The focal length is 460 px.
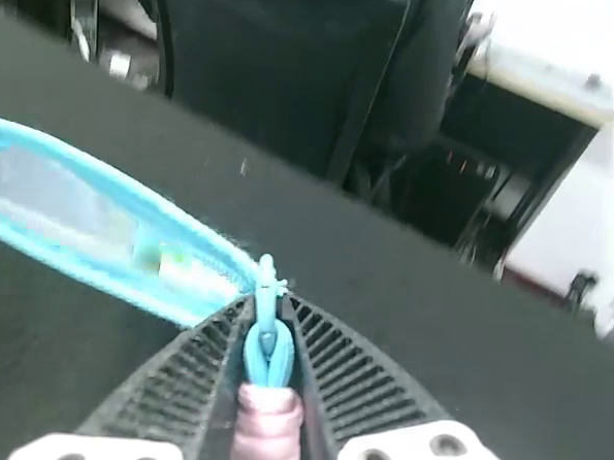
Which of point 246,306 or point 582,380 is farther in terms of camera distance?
point 582,380

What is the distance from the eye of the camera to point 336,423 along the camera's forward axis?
0.279 ft

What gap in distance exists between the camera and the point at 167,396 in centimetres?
9.0

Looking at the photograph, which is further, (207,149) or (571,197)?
(571,197)

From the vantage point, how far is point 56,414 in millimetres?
233

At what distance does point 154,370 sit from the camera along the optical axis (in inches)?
3.82

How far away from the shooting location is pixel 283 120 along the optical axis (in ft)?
2.46

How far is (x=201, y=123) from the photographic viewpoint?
18.60 inches

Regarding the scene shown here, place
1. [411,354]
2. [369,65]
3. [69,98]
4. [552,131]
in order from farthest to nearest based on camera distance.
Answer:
1. [552,131]
2. [369,65]
3. [69,98]
4. [411,354]

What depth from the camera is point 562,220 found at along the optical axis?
150.2cm

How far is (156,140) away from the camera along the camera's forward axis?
0.43 metres

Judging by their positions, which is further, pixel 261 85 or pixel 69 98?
pixel 261 85

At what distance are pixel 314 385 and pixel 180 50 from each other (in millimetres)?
744

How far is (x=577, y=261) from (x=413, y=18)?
49.49 inches

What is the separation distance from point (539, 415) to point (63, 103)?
47.0cm

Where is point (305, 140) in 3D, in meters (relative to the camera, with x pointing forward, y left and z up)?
(0.758, 0.002, 0.146)

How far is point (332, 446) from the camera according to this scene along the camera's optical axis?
0.08m

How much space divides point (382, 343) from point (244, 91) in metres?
0.54

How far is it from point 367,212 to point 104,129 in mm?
249

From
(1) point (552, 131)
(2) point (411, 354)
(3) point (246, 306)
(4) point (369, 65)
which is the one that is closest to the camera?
(3) point (246, 306)

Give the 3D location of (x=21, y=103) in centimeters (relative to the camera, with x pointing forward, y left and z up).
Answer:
(42.2, 25.6, 11.3)

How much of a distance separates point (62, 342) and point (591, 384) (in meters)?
0.37

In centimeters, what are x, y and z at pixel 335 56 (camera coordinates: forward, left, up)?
(66.2, -4.1, 24.8)
